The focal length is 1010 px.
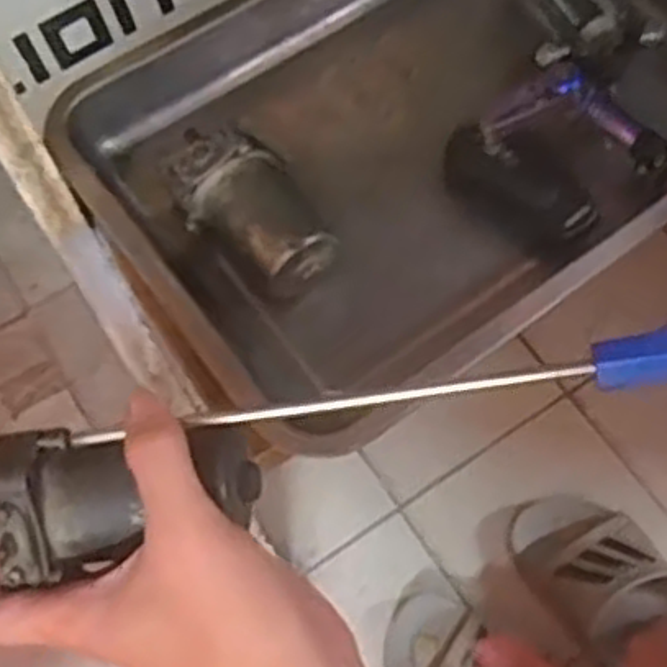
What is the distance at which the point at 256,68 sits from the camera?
0.657 meters

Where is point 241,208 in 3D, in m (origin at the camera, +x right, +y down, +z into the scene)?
(-0.050, -0.070, 0.570)

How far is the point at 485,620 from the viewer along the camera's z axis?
2.899 ft

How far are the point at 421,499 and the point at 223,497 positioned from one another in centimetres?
56.4

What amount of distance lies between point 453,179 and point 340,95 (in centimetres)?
9.8

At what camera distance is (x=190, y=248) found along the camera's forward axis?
1.967 feet

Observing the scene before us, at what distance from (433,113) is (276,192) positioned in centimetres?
12.6

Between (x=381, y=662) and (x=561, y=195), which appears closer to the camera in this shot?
(x=561, y=195)

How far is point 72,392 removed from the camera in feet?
3.409

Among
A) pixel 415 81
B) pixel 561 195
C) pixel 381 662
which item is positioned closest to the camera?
pixel 561 195

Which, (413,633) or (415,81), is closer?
(415,81)

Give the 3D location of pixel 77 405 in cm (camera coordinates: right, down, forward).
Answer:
(-25.1, 7.1, 103.7)

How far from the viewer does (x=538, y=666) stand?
772 millimetres

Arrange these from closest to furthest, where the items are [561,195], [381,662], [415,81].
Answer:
[561,195] → [415,81] → [381,662]

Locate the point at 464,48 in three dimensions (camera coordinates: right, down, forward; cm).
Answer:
(8.7, -18.8, 65.5)

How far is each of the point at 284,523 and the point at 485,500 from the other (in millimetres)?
184

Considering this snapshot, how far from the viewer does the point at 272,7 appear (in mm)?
676

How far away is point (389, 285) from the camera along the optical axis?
593mm

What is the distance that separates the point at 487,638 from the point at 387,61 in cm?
45.2

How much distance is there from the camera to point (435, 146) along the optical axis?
24.63 inches

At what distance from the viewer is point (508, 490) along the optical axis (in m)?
0.916

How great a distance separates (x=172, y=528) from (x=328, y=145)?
338 millimetres
